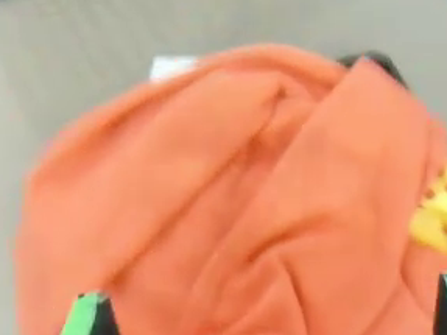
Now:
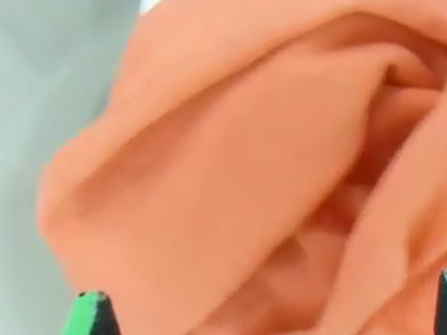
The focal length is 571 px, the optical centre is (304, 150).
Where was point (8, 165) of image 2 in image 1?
[3, 216]
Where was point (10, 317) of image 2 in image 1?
out of view
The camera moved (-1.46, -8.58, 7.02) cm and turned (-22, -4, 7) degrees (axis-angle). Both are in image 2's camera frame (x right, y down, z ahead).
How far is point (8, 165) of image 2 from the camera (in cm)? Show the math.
Same point in image 1: (3, 216)
Lens distortion: too large to triangulate
Estimated depth: about 32.6 cm
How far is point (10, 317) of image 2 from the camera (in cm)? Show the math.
Same point in image 1: out of view, so can't triangulate
Estimated depth: about 34.8 cm
